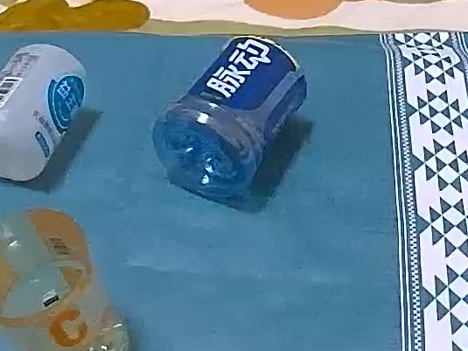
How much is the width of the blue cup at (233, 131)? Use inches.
2.2 inches
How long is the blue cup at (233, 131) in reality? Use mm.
104 millimetres
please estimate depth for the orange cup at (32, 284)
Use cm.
27.1 centimetres
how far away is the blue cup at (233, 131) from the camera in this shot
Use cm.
34.8 centimetres
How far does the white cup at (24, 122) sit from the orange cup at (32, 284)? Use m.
0.133 metres
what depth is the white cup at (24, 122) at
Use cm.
36.3 centimetres
